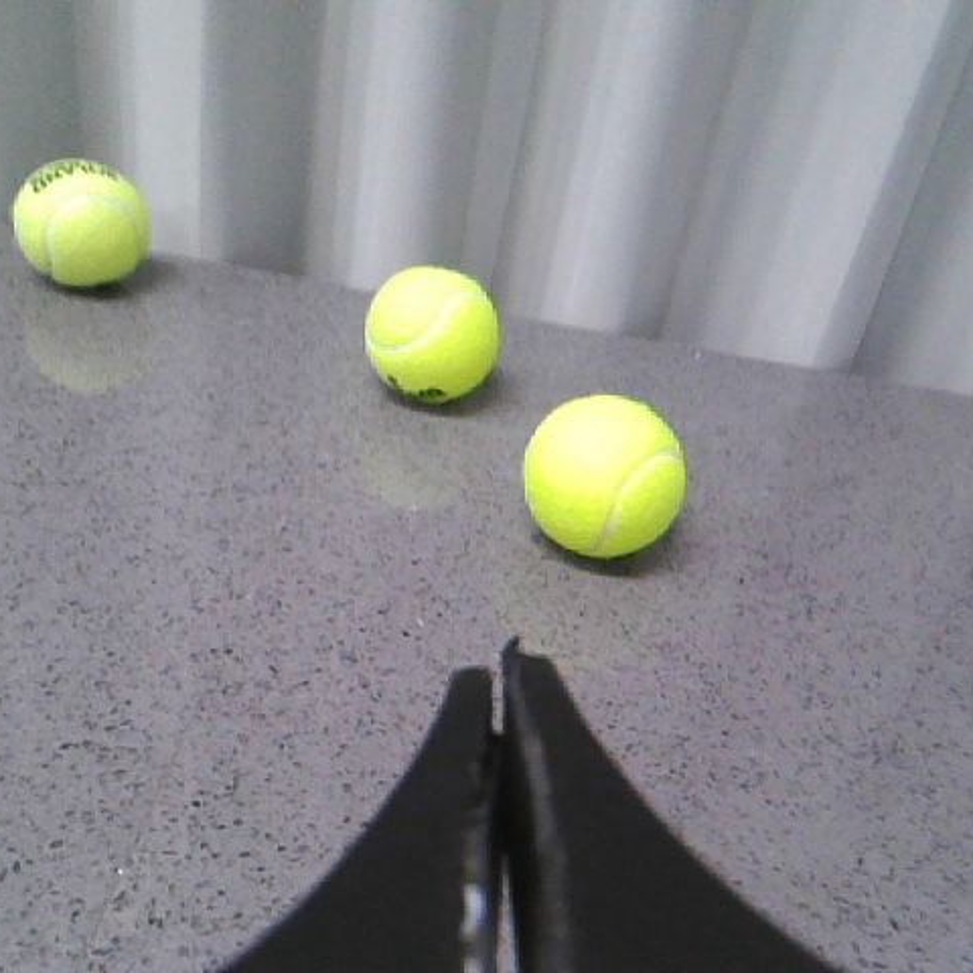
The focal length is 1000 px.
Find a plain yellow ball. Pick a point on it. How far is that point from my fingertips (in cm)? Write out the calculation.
Where the fingertips would meet: pixel (511, 737), depth ≈ 11.7 cm
Plain yellow ball: pixel (603, 457), depth ≈ 38.7 cm
Forward = object depth - fingertip depth = 38.7 - 11.7 = 27.0 cm
Right of the fingertips ≈ 4.2 cm
Down from the fingertips ≈ -3.4 cm
Total distance = √(forward² + right² + down²) = √(27.0² + 4.2² + (-3.4)²) = 27.5 cm
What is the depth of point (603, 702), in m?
0.345
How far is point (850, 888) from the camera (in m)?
0.295
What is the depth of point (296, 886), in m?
0.267
